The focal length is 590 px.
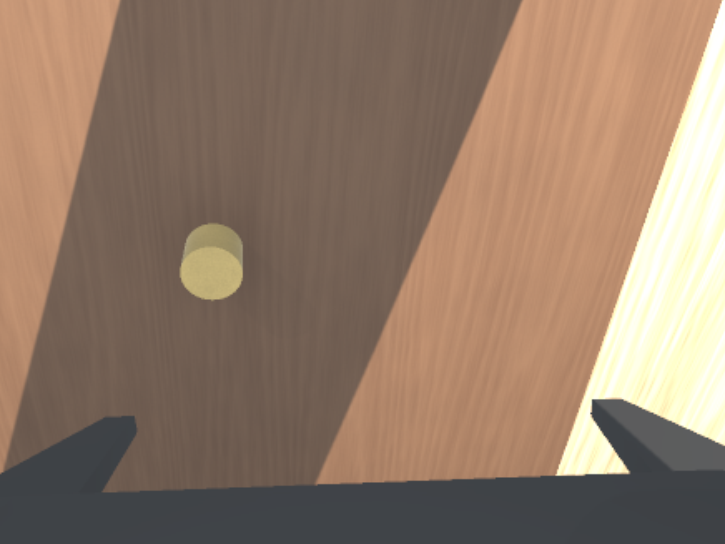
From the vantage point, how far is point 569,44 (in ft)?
0.731

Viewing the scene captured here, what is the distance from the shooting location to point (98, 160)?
216 mm

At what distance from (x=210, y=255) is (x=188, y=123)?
48mm

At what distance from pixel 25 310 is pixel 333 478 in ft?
0.563

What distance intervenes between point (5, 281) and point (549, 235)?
8.87 inches

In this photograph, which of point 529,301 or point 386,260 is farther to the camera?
point 529,301

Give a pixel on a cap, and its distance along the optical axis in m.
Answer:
(212, 262), 0.220 m

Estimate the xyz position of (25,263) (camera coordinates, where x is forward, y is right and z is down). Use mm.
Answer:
(230, -130, -3)

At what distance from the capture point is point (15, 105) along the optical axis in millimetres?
202

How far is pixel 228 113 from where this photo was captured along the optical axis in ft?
0.706

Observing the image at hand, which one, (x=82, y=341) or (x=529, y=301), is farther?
(x=529, y=301)

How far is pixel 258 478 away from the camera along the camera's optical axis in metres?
0.307

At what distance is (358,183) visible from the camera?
0.236m

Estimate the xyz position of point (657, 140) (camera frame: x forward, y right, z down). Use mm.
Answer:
(248, 123, -55)

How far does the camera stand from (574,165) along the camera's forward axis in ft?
0.813

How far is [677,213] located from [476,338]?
4.25 inches

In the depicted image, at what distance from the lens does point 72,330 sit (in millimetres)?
247
